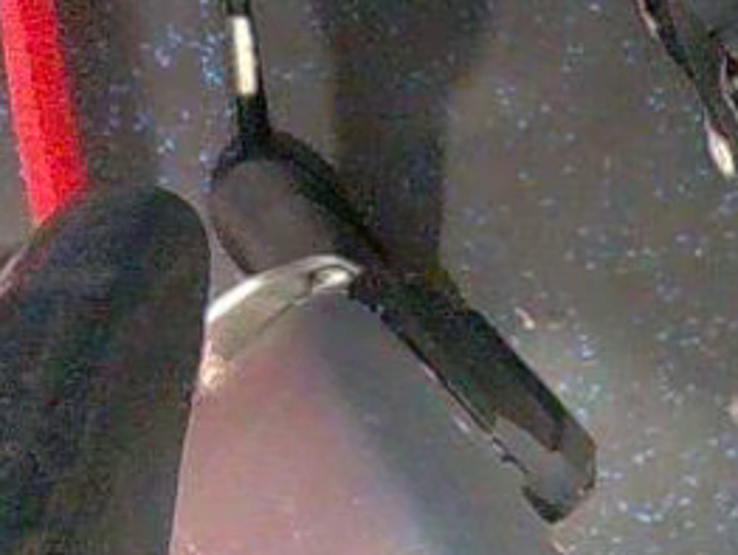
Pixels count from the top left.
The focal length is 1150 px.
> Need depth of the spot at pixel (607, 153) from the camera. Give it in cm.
66.8 cm
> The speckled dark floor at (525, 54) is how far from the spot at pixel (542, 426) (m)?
0.410 m
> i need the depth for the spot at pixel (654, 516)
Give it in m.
0.735 m
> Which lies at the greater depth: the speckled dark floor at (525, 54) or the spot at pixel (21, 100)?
The speckled dark floor at (525, 54)
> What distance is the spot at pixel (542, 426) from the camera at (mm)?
277 mm
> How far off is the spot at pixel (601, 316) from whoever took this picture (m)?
0.696 m
